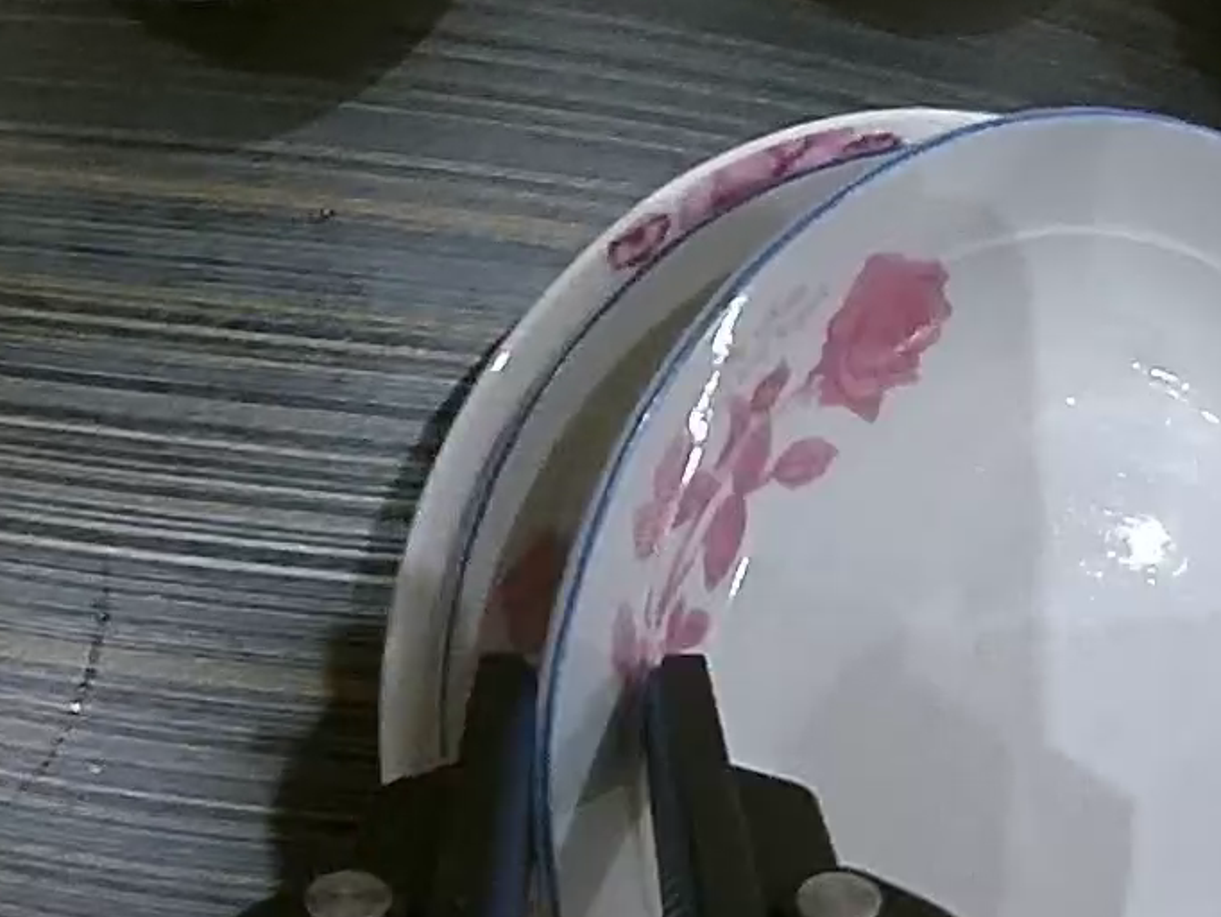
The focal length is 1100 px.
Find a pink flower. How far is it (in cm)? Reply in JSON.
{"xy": [879, 337], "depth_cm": 14.1}
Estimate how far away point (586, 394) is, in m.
0.142
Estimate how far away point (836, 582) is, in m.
0.142
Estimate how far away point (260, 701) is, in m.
0.164
